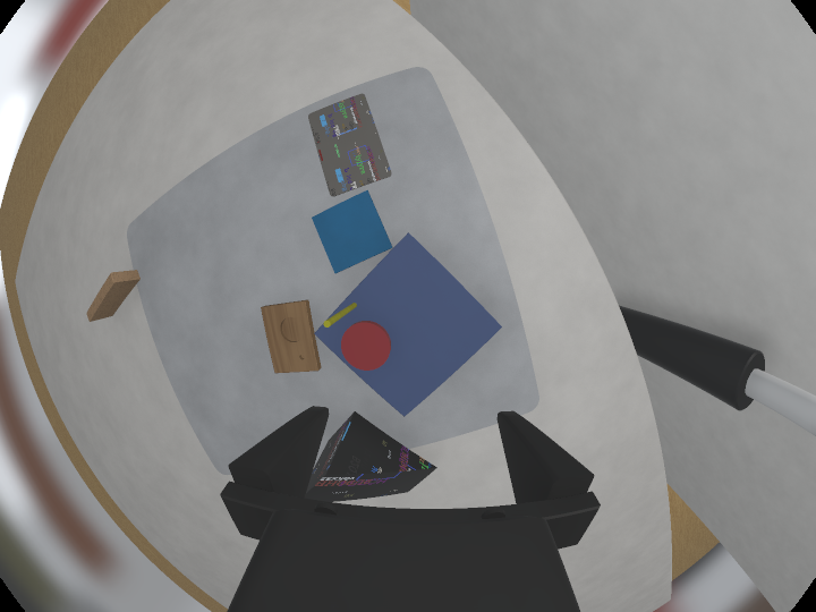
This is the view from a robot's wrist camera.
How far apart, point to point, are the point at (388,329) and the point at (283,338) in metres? 0.095 m
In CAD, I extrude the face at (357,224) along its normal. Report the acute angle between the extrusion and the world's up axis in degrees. 0°
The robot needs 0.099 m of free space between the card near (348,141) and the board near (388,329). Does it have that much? no
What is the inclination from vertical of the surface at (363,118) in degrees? 90°
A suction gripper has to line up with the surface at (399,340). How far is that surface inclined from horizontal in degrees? 0°
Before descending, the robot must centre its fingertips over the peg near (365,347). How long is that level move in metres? 0.042 m
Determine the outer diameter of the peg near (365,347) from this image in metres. 0.038 m
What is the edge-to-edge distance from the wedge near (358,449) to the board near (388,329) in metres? 0.035 m
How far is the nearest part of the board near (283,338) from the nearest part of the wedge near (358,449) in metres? 0.050 m
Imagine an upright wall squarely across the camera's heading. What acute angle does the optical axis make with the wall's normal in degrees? 81°
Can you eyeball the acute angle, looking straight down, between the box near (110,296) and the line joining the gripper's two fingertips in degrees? 31°
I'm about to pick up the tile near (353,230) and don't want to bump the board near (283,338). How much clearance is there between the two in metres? 0.033 m
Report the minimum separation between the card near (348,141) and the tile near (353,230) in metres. 0.005 m
